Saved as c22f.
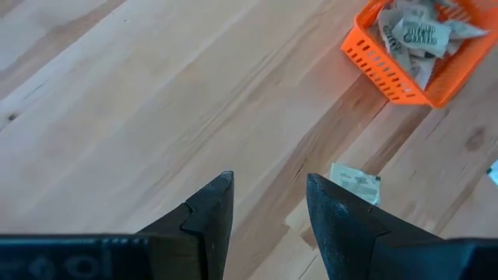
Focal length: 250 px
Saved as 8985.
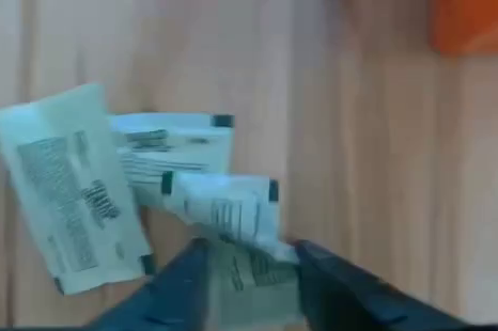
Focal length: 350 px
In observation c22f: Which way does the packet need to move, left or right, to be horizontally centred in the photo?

Left.

